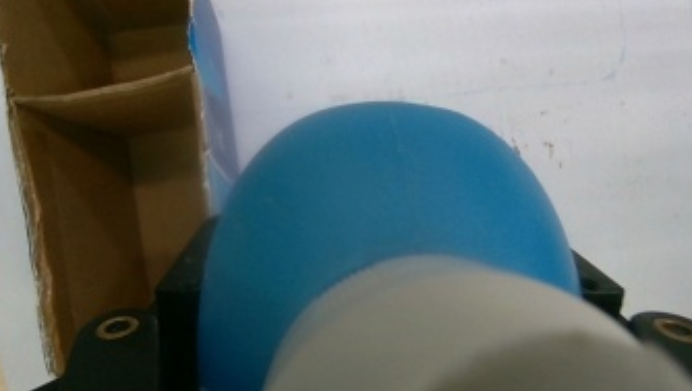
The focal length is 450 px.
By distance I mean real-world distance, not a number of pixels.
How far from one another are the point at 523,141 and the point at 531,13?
0.121 meters

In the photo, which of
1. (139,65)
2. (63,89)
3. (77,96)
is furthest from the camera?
(139,65)

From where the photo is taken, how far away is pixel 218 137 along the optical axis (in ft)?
0.955

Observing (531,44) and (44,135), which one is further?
(531,44)

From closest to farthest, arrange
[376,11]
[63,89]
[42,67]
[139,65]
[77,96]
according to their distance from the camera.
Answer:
1. [77,96]
2. [42,67]
3. [63,89]
4. [139,65]
5. [376,11]

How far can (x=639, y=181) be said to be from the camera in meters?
0.445

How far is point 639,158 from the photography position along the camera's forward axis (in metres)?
0.446

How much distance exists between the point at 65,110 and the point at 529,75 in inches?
15.17

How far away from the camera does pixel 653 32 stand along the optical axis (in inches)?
17.73

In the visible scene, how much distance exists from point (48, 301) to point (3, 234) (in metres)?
0.209

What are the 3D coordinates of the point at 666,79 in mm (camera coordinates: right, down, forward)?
(308, -111, 451)

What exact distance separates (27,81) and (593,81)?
460mm

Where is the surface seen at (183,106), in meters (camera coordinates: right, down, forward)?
(-0.111, -0.061, 0.303)

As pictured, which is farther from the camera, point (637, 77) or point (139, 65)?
point (637, 77)

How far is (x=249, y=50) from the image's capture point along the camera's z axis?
404 mm

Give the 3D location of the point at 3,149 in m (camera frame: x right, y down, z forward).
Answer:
(-0.303, -0.040, 0.381)

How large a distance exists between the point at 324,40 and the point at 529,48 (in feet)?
0.633

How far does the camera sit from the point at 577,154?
0.438m

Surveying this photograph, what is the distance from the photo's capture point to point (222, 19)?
1.320 feet

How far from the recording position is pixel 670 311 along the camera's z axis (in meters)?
0.447

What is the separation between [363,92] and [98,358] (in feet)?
1.216

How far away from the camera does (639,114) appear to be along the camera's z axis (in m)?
0.447

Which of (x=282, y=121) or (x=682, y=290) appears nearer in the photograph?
(x=282, y=121)
